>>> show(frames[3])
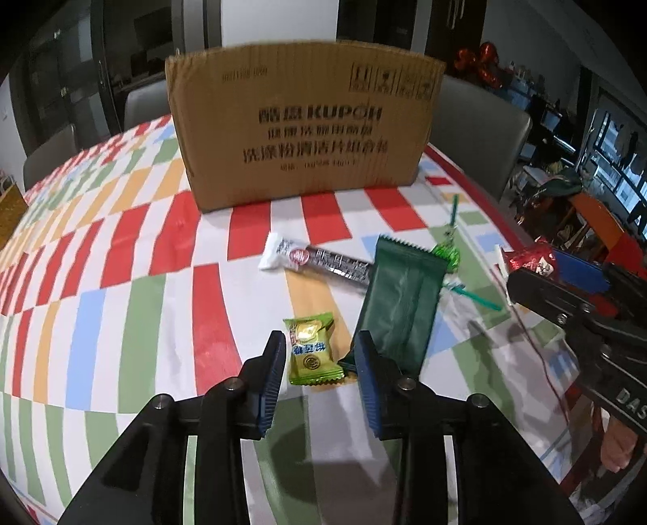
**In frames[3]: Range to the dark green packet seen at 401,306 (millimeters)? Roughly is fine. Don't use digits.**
one hundred forty-three millimetres

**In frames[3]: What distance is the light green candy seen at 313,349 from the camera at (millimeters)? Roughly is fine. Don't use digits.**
one hundred forty-two millimetres

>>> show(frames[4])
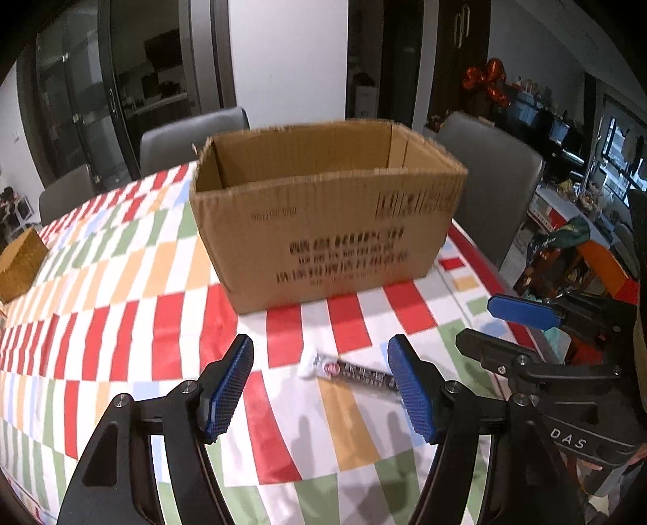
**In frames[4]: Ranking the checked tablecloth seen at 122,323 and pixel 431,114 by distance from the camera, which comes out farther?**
pixel 431,114

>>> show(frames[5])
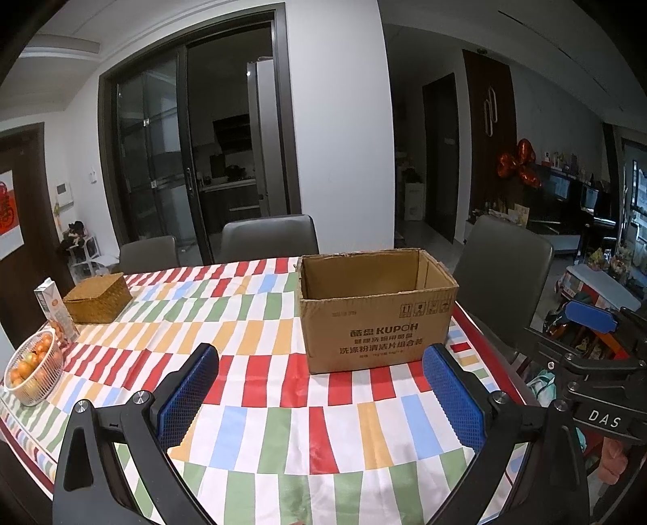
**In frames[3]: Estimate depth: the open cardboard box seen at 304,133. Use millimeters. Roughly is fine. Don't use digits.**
one hundred eighty millimetres

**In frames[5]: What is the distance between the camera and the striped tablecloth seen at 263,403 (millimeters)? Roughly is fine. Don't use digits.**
three hundred forty-three millimetres

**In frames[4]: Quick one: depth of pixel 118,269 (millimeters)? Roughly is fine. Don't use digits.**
three hundred nine millimetres

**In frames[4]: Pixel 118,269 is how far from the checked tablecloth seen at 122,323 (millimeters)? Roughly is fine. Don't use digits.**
one hundred eighteen millimetres

